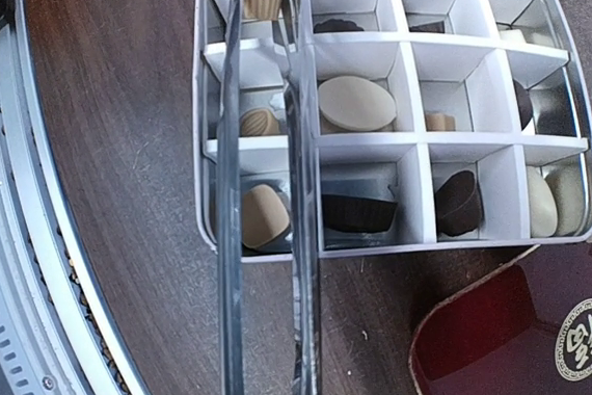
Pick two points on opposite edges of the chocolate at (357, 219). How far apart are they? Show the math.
Real size ~ 1.5 cm
Edge pixels: (356, 232), (360, 198)
Size in the image = sqrt((360 - 356)**2 + (232 - 198)**2) = 34 px
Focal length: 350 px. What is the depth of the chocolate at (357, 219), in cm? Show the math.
Depth = focal length * real size / size in the image = 350 * 1.5 / 34 = 15.4 cm
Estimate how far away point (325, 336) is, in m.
0.182
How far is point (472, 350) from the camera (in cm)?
16.7
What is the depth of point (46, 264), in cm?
20.8
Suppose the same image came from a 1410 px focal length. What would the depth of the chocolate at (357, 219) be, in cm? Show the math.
Depth = focal length * real size / size in the image = 1410 * 1.5 / 34 = 62.2 cm
